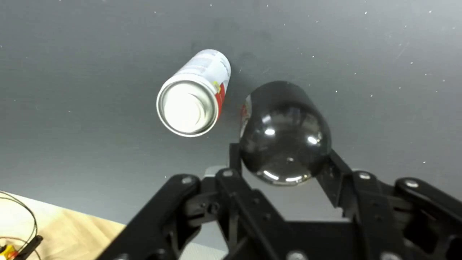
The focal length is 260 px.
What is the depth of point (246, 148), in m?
0.145
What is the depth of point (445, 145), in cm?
37.1
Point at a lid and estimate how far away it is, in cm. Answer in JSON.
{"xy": [285, 134], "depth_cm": 13.6}
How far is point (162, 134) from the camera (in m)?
0.391
